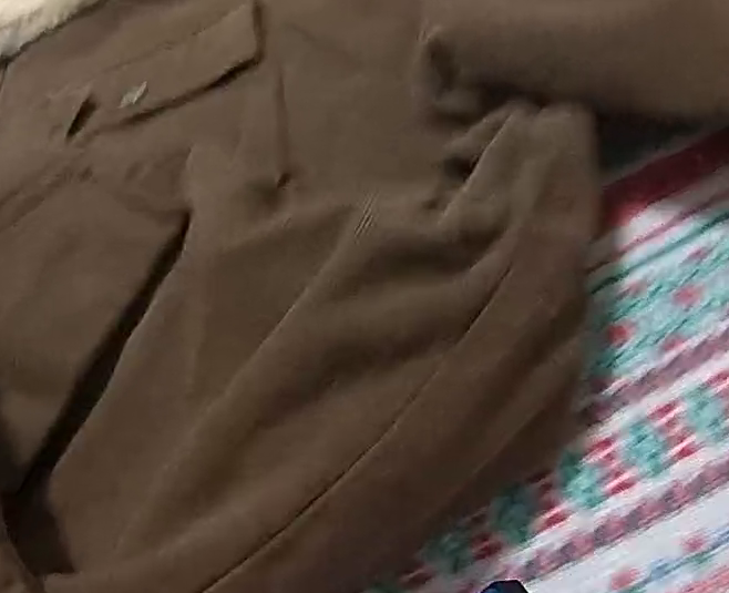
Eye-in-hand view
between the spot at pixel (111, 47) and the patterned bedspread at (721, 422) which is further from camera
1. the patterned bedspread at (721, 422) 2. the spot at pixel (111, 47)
2.
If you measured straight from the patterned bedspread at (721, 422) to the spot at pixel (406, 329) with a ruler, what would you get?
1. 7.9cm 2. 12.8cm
1.
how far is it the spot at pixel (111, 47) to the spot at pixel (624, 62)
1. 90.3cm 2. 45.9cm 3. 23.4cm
3.
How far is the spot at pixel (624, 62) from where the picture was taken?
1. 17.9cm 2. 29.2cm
1.
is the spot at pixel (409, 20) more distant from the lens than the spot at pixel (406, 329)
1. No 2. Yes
2.
